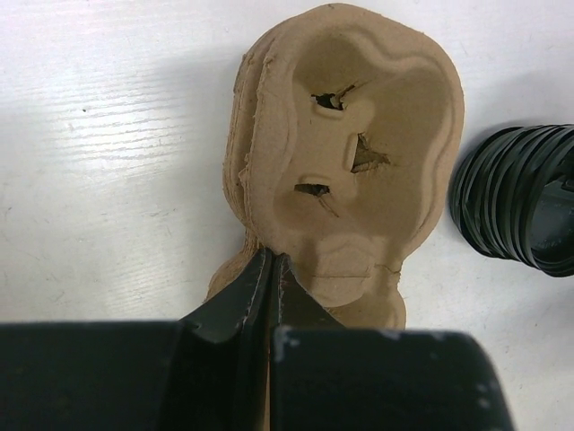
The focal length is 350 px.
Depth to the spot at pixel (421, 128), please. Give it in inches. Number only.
6.4
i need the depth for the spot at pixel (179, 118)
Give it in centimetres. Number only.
20.3
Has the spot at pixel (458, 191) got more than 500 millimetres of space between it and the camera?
nope
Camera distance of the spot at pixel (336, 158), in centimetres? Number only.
18.5
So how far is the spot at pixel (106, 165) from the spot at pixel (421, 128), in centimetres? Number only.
17.1
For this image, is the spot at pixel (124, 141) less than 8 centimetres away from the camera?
nope
